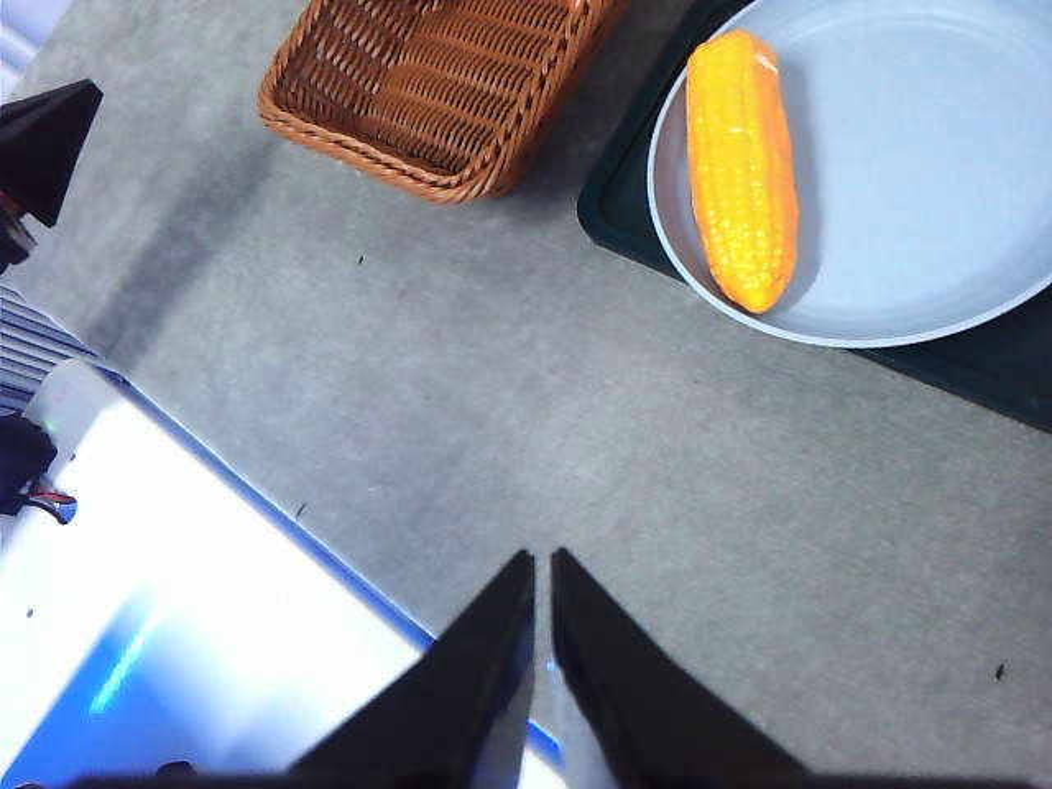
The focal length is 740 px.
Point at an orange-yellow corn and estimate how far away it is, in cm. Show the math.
Position in the image: (740, 147)
Endpoints: (727, 34), (756, 312)
Size in pixels = √((756 - 727)² + (312 - 34)²) = 280 px
True size ≈ 13.2 cm
Depth = focal length × true size / size in pixels = 740 × 13.2 / 280 = 34.9 cm
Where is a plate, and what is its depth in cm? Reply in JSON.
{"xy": [918, 102], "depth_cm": 34.6}
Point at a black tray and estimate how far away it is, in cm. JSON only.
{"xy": [995, 362], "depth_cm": 30.5}
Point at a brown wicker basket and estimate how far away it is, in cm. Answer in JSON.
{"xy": [433, 94], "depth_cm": 46.4}
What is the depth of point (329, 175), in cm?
49.3
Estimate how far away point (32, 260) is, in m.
0.598
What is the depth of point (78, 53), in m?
0.666
